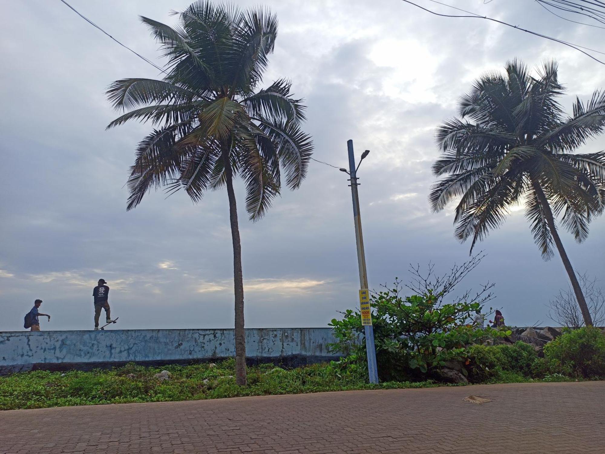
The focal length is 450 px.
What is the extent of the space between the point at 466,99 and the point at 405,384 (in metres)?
15.2

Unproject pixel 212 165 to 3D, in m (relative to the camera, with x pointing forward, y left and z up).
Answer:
(12.99, 2.58, 1.77)

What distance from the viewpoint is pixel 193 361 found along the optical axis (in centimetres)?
1420

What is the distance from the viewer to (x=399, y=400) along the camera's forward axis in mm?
8438

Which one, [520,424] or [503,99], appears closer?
[520,424]

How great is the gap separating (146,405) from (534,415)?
6.42m

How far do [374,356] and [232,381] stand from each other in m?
3.42

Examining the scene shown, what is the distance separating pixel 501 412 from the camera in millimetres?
7277

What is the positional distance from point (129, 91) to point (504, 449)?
1025cm

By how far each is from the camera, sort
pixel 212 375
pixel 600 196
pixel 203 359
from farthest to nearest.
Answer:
pixel 600 196
pixel 203 359
pixel 212 375

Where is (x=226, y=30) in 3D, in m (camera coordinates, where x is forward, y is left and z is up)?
(11.28, 1.90, 4.91)

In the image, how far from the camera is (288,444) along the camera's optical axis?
521 cm

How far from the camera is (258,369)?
13969 mm

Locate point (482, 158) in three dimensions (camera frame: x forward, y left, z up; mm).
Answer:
(19516, -7779, 2978)

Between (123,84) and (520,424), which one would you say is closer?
(520,424)

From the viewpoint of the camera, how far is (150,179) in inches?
468

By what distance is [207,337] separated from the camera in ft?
47.7

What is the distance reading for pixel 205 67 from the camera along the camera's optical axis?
36.5 ft

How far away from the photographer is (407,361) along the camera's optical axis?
11.5m

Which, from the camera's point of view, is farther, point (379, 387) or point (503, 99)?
point (503, 99)

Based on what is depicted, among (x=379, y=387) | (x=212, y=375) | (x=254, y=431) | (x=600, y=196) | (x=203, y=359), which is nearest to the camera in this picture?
(x=254, y=431)

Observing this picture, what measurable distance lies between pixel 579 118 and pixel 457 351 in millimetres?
11500

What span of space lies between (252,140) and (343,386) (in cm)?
621
